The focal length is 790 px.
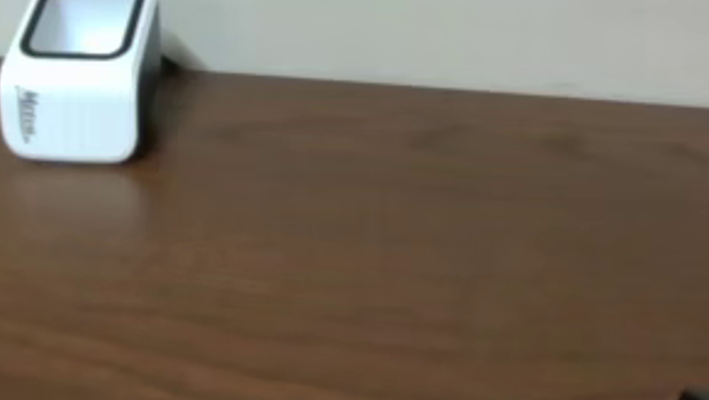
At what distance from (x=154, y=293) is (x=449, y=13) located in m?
0.31

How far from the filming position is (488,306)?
39.0cm

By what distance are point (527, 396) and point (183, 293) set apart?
16.4cm

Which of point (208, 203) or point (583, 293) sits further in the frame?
point (208, 203)

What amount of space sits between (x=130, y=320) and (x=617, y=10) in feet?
1.31

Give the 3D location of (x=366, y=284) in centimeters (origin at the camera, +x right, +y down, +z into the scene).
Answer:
(0.5, 4.2, 39.9)

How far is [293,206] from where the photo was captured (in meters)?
0.46

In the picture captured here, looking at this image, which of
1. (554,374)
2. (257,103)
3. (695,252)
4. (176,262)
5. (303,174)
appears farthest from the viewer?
(257,103)

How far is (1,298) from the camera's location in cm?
36.8

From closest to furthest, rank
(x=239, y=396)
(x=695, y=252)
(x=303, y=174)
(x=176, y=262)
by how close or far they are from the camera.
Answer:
(x=239, y=396) < (x=176, y=262) < (x=695, y=252) < (x=303, y=174)

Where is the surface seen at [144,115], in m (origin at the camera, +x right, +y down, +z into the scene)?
(-0.136, -0.054, 0.499)

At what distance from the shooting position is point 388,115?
563 millimetres

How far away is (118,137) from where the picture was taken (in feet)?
1.53

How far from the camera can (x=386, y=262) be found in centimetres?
41.6

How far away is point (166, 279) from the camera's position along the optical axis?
1.281ft

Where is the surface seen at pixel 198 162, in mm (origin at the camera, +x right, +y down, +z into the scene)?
(-100, -24, 493)

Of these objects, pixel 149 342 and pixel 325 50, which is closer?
pixel 149 342

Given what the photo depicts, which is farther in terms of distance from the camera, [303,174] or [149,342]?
[303,174]

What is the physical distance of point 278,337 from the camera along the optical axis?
36.0cm

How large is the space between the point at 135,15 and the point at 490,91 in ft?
0.89

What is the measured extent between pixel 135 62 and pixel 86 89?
3.3 centimetres

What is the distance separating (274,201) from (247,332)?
0.375 feet

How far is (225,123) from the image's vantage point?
54.2 cm
